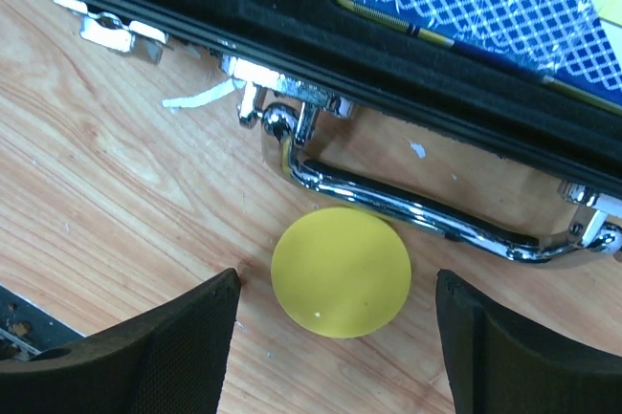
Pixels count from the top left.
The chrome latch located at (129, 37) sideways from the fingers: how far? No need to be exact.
Approximately 0.05 metres left.
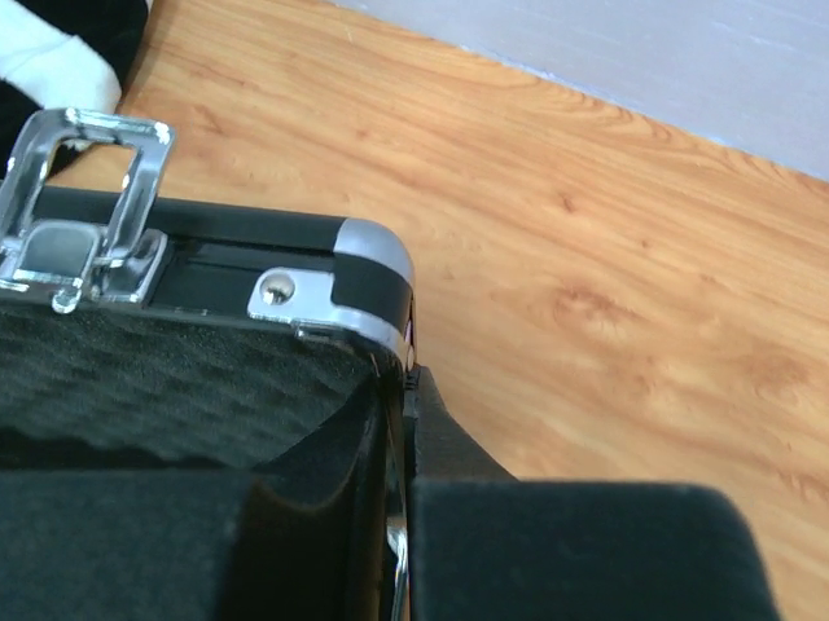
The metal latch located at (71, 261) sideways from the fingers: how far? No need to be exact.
Approximately 0.06 metres left.
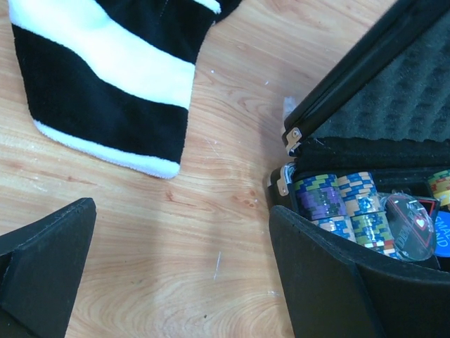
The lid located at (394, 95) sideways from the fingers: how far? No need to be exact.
Approximately 0.18 metres right.
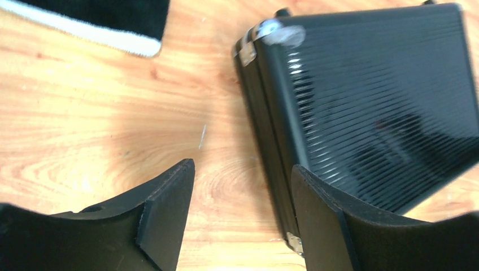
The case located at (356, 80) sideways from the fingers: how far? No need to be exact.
Approximately 0.10 metres right.
